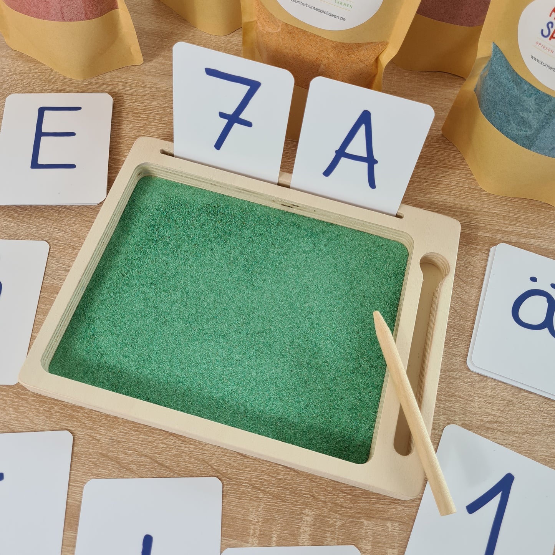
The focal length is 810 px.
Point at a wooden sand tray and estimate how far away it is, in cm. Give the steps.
Location: (409, 337)
Endpoints: (66, 280), (442, 350)
Size in the image = sqrt((442 - 66)**2 + (350 - 280)**2) = 382 px
Real size ~ 28.0 cm
Distance = focal length * real size / size in the image = 810 * 28.0 / 382 = 59.4 cm
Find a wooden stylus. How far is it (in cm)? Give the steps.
Location: (414, 417)
Endpoints: (375, 310), (449, 514)
Size in the image = sqrt((449 - 375)**2 + (514 - 310)**2) = 217 px
Real size ~ 14.5 cm
Distance = focal length * real size / size in the image = 810 * 14.5 / 217 = 54.1 cm
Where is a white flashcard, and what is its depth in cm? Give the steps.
Location: (358, 144)
Endpoints: (299, 143), (421, 146)
Size in the image = sqrt((421 - 299)**2 + (146 - 143)**2) = 122 px
Real size ~ 9.1 cm
Distance = focal length * real size / size in the image = 810 * 9.1 / 122 = 60.4 cm
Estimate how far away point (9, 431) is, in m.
0.573
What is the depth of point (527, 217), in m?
0.661
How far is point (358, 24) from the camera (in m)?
0.582
